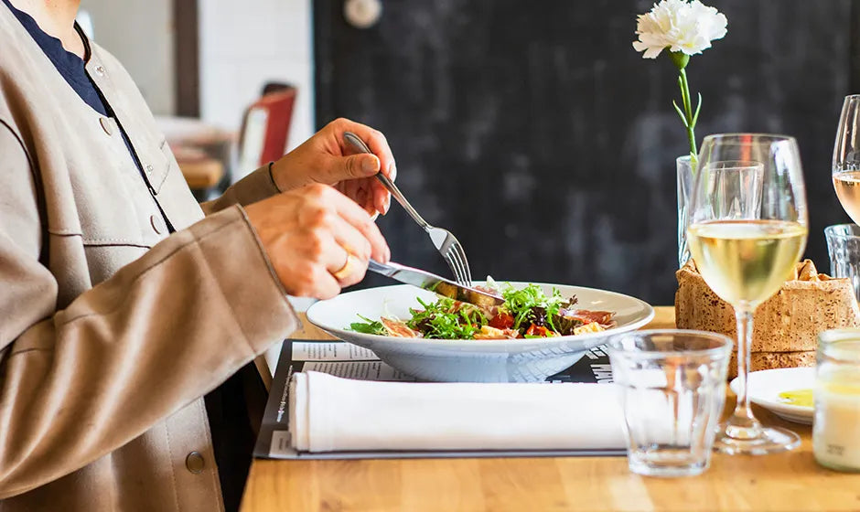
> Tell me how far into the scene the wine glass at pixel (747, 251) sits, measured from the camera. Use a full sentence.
Relative to the camera, the wine glass at pixel (747, 251) sits at a depth of 1024 millimeters.
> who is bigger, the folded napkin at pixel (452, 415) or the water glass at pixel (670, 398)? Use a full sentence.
Of the two objects, the folded napkin at pixel (452, 415) and the water glass at pixel (670, 398), the larger is the folded napkin.
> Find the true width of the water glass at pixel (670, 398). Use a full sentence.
The real-world width of the water glass at pixel (670, 398) is close to 65 millimeters.
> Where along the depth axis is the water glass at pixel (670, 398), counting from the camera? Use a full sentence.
The distance from the camera to the water glass at pixel (670, 398) is 992 millimeters.
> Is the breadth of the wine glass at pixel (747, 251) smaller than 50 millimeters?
Nope
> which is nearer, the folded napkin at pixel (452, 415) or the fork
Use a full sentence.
The folded napkin at pixel (452, 415) and the fork differ in depth, and the closer of them is the folded napkin.
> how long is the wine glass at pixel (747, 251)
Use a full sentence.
The physical length of the wine glass at pixel (747, 251) comes to roughly 209 millimeters.
